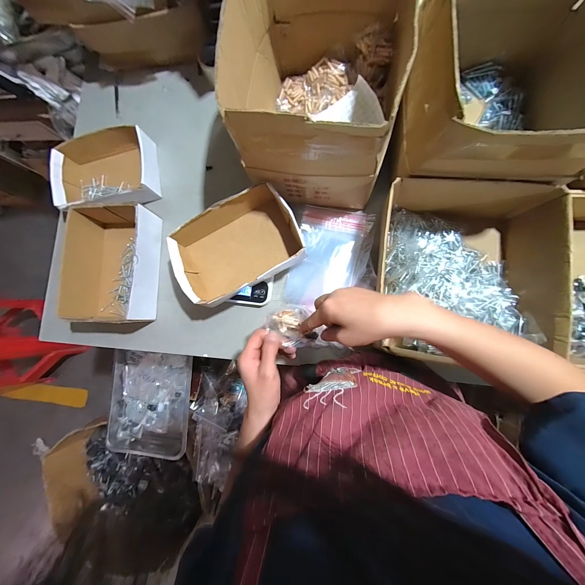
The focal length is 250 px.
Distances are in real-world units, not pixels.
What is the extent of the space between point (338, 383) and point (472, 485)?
160 millimetres

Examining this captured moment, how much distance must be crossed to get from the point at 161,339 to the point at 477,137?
68.2 centimetres

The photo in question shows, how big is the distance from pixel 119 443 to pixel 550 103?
1.462 meters

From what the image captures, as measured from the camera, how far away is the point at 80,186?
63.9 cm

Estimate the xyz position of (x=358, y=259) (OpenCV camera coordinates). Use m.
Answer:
(0.139, -0.070, 0.523)

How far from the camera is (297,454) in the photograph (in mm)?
246

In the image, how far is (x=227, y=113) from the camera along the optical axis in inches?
13.85

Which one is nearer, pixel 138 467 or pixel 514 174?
pixel 514 174

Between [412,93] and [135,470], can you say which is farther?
[135,470]

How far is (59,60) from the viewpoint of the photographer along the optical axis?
687 millimetres

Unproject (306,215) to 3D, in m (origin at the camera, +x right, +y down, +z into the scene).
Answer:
(0.031, -0.176, 0.566)

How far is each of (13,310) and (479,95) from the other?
229.4 cm

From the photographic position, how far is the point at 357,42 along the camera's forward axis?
1.685 ft

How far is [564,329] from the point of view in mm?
375

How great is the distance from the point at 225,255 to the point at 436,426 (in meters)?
0.477

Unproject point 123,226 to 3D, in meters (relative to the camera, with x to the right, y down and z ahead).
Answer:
(-0.450, -0.175, 0.659)

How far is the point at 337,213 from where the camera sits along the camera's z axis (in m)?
0.556

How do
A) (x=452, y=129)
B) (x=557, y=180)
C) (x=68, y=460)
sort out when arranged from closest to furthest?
1. (x=452, y=129)
2. (x=557, y=180)
3. (x=68, y=460)

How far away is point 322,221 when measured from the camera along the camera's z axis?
0.557 m

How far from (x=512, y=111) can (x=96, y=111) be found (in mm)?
1003

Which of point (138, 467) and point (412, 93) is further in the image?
point (138, 467)

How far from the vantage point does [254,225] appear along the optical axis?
54.8 centimetres

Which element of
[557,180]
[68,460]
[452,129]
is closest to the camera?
[452,129]
